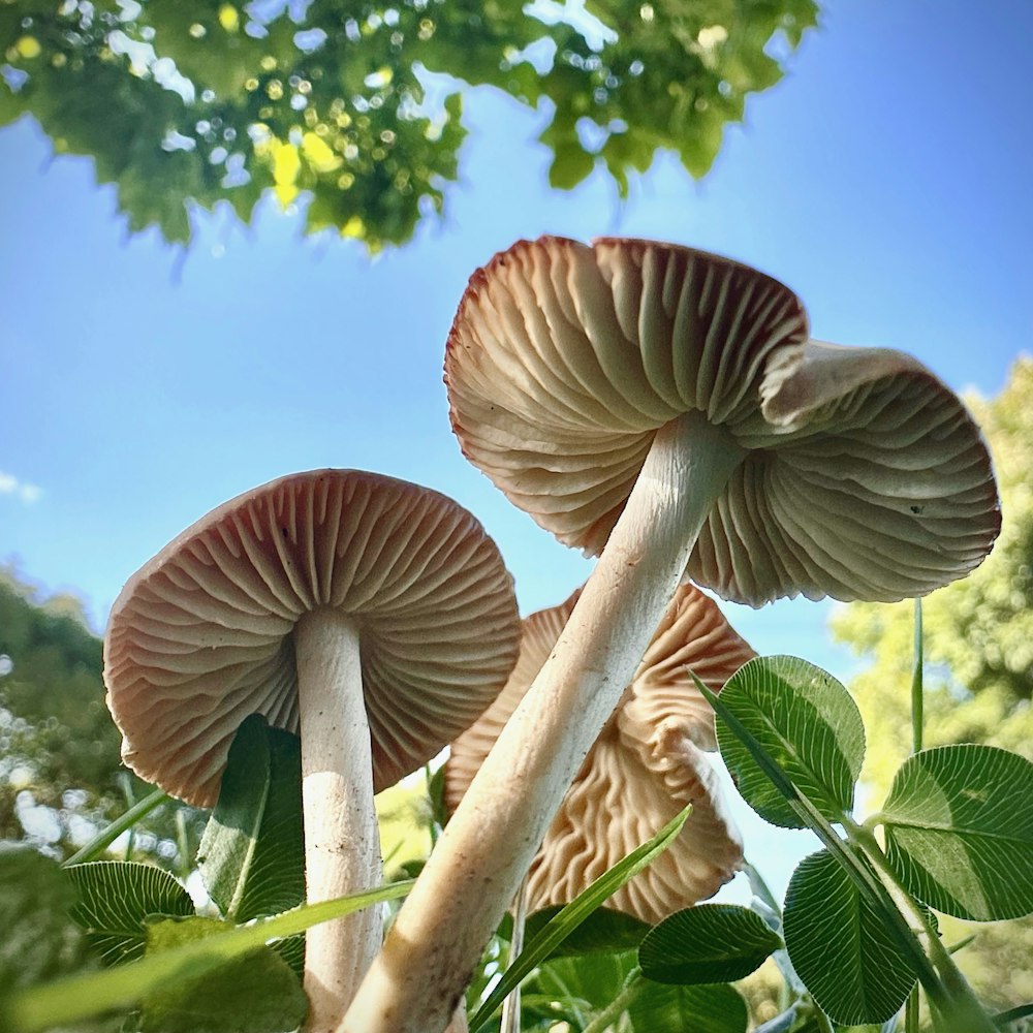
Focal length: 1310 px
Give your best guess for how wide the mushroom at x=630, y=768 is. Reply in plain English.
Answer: About 3.2 centimetres, judging by the image.
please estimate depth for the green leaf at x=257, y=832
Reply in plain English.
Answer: Roughly 10.0 centimetres.
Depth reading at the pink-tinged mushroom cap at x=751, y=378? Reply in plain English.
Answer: Depth: 10.8 centimetres.
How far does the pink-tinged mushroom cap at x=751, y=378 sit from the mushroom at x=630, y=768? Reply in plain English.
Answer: About 4.2 centimetres apart.
